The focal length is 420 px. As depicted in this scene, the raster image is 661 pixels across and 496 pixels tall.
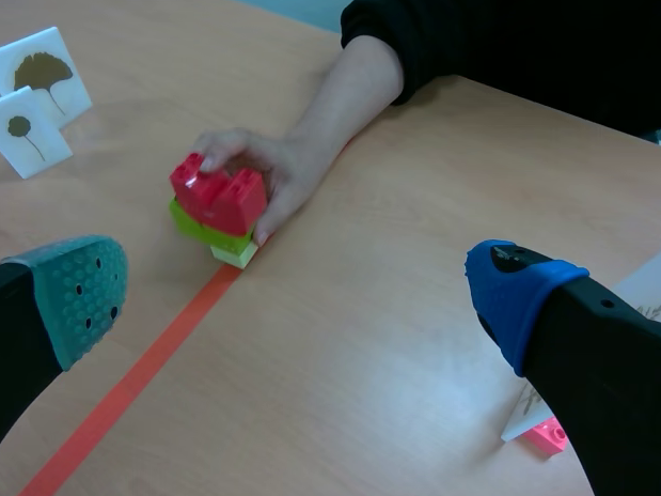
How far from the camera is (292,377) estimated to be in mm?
341

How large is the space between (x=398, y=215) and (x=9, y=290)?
1.281ft

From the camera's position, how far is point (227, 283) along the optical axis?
0.388 metres

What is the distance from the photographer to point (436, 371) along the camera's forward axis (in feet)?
1.147

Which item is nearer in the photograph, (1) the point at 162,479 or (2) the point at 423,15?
(1) the point at 162,479

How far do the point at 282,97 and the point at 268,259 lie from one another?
0.840ft

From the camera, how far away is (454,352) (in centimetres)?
36.0

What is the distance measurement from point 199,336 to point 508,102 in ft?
1.657

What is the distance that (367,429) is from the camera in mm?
321

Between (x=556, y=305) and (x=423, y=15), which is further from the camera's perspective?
(x=423, y=15)

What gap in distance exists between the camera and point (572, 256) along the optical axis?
16.76 inches

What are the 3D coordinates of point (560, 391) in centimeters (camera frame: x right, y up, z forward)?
(4.6, -2.9, 8.3)

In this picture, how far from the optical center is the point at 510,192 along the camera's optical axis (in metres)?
0.474

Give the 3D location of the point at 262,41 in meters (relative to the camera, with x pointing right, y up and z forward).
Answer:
(-0.104, 0.315, 0.631)

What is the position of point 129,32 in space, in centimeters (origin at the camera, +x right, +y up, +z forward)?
(-30.5, 32.7, 62.8)

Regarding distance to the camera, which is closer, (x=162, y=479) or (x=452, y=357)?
(x=162, y=479)

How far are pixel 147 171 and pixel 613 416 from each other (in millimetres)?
483

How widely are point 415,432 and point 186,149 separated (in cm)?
38.7

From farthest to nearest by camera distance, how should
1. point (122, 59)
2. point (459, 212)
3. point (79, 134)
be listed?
point (122, 59), point (79, 134), point (459, 212)

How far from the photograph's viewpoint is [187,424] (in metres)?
0.316

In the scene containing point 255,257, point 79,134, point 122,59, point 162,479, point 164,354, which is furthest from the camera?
point 122,59

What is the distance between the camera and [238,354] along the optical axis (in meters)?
0.350

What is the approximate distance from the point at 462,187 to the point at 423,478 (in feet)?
0.999
